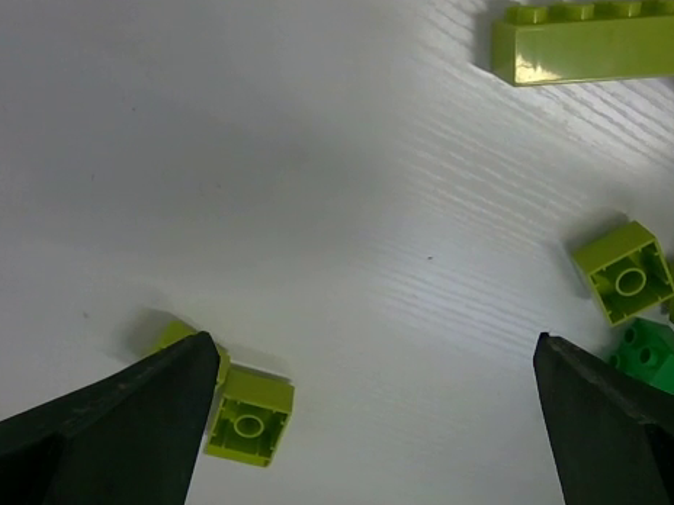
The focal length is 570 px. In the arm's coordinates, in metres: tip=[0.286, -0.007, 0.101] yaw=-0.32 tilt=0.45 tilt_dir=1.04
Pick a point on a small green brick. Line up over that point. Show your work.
Small green brick: pixel (623, 266)
Spot straight below the gripper: (357, 223)
Offset right in the image ~ 0.110 m
Offset up in the image ~ -0.016 m
Image right, in the arm's axes = (cos(yaw), sin(yaw)) = (cos(-0.32), sin(-0.32)) = (0.949, -0.315)
Image up, in the arm's axes = (-sin(yaw), cos(yaw)) = (0.315, 0.949)
Move = offset right * image right + offset up * image up = 0.110 * (0.949, -0.315) + (-0.016) * (0.315, 0.949) = (0.099, -0.050) m
Target = tip + move = (0.286, -0.007) + (0.099, -0.050) = (0.385, -0.057) m
Length of the move = sqrt(0.099**2 + (-0.050)**2) = 0.111 m
Lined up before the move (within 0.02 m)? 0.111 >= 0.02, so no
